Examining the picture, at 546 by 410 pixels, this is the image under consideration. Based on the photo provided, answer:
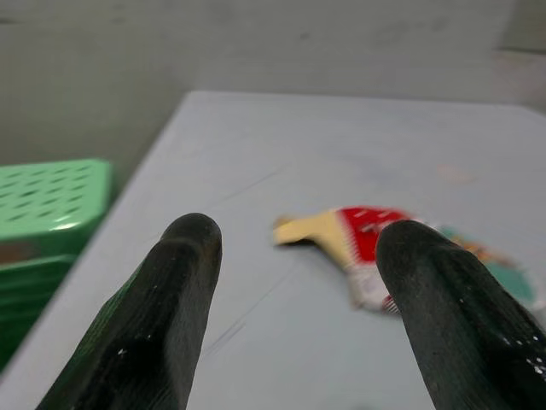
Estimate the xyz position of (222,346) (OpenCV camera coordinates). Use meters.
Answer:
(-0.032, 0.085, 0.207)

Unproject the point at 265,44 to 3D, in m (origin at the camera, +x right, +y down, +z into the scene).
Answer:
(-0.024, -0.391, 0.846)

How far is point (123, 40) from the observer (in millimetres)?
822

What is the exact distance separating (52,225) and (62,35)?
1.776ft

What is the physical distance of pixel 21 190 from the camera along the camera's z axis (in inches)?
25.22

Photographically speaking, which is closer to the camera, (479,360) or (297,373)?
(479,360)

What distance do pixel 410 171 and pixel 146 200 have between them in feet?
1.051

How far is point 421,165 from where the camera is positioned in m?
0.463

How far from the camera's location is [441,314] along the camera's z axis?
70mm

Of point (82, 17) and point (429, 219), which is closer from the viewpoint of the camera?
point (429, 219)

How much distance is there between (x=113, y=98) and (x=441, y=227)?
0.816 m

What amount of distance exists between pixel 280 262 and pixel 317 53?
0.728 m

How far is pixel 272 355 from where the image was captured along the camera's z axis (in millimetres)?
203

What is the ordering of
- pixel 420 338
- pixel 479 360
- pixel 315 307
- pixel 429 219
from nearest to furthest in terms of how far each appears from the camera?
pixel 479 360
pixel 420 338
pixel 315 307
pixel 429 219

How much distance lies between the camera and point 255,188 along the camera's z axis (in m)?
0.378

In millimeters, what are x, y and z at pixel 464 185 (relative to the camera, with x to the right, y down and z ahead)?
(229, -23, 417)

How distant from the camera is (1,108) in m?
0.844

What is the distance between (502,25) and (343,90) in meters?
0.421

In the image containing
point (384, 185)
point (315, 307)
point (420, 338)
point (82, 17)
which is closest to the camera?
point (420, 338)

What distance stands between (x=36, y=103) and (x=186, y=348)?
1002mm

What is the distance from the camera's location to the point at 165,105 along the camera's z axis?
87.0cm

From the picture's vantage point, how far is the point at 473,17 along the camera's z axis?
846 mm

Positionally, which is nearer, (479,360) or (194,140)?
(479,360)
